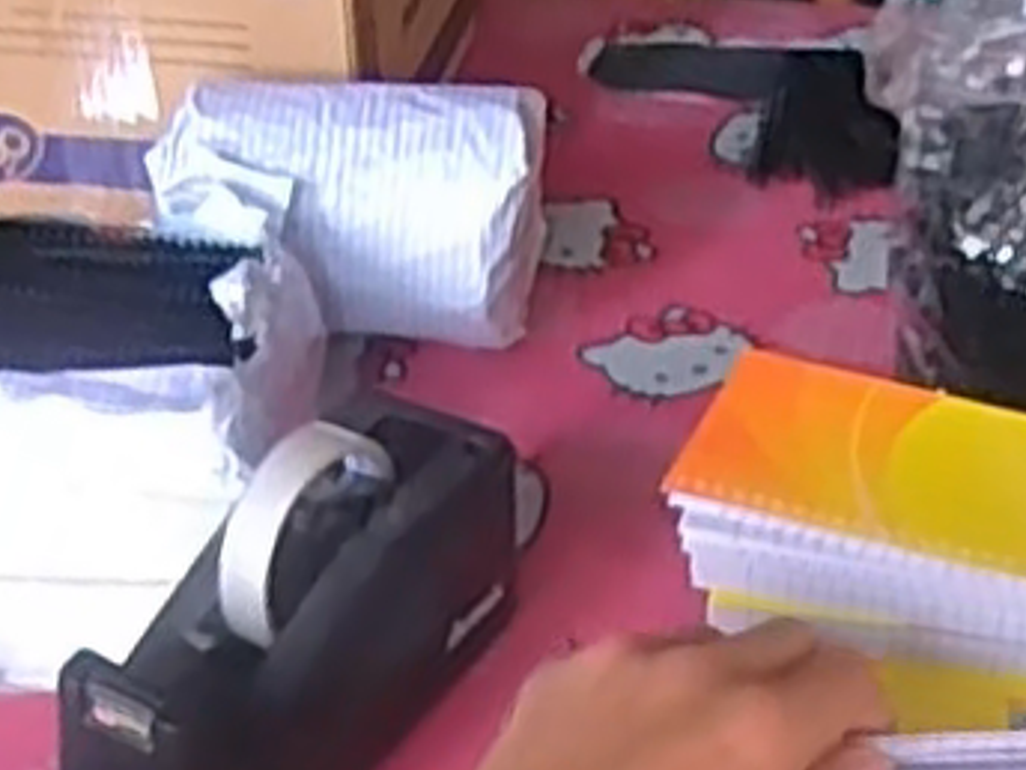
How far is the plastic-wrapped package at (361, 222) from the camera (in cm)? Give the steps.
Opposite edges: (153, 209), (544, 217)
True size ≈ 19.0 cm
Size in pixels = √((544 - 153)² + (217 - 209)²) = 391 px
Focal length ≈ 1800 px
Depth = focal length × true size / size in pixels = 1800 × 19.0 / 391 = 87.5 cm
